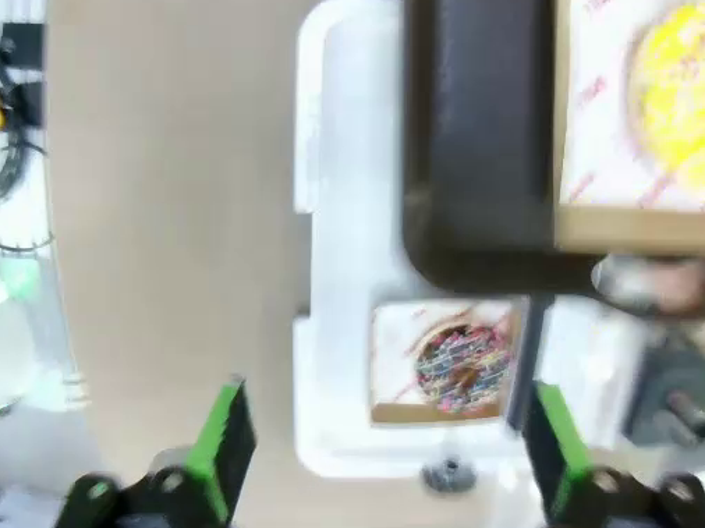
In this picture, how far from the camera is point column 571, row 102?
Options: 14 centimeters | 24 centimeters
24 centimeters

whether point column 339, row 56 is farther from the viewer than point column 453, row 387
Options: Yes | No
No

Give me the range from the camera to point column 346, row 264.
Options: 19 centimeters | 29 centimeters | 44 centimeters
44 centimeters

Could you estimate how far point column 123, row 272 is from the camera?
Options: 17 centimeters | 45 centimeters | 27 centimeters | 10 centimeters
45 centimeters

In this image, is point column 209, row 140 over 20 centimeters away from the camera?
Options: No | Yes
Yes

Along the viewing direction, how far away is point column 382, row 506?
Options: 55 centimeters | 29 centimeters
55 centimeters

